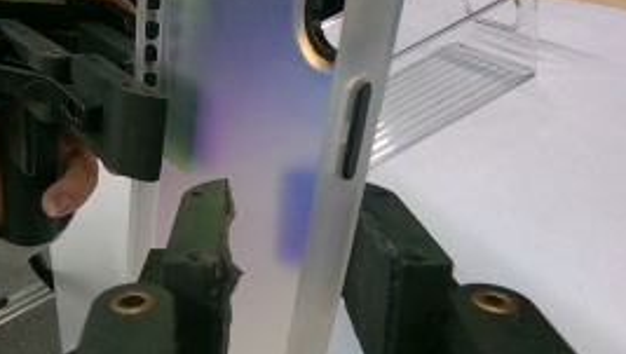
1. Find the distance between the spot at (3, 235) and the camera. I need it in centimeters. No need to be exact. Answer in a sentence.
The spot at (3, 235) lies at roughly 24 centimeters from the camera.
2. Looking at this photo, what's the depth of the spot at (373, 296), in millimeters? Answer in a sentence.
Looking through the camera, the spot at (373, 296) is about 84 millimeters away.
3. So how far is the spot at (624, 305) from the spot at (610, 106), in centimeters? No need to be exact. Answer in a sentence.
The actual distance between the spot at (624, 305) and the spot at (610, 106) is close to 16 centimeters.
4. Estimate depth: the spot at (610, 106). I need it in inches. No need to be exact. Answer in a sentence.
Seen from the camera, the spot at (610, 106) lies at a depth of 14 inches.
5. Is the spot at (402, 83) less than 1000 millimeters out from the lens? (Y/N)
Y
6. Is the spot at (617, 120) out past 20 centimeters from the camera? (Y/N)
Y
